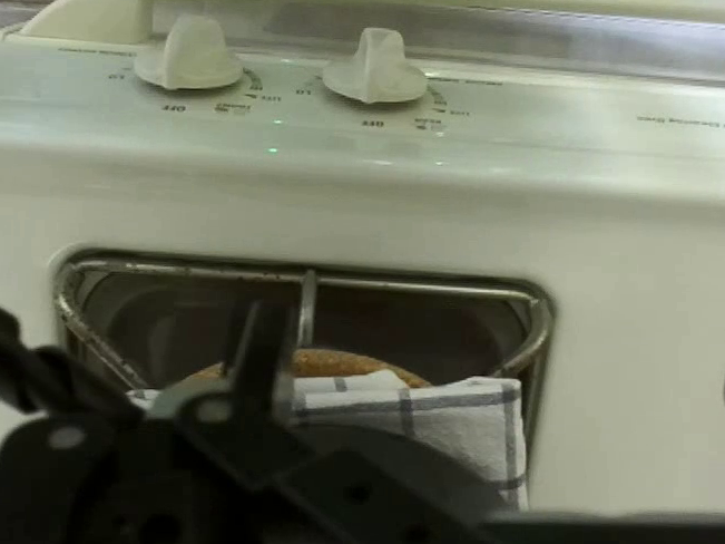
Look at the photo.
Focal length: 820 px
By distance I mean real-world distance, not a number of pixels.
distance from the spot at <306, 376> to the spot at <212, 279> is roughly 6.7 centimetres
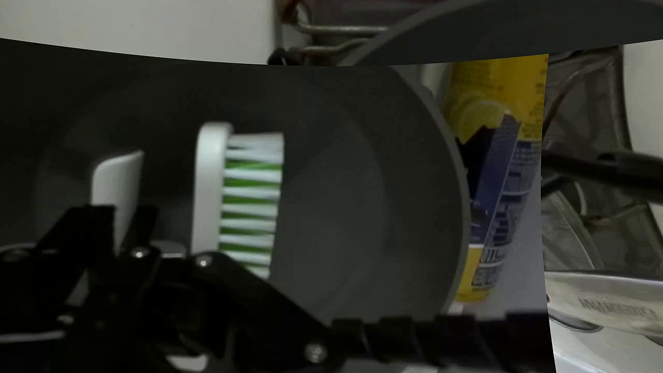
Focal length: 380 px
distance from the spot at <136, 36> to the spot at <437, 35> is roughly 17.8 centimetres
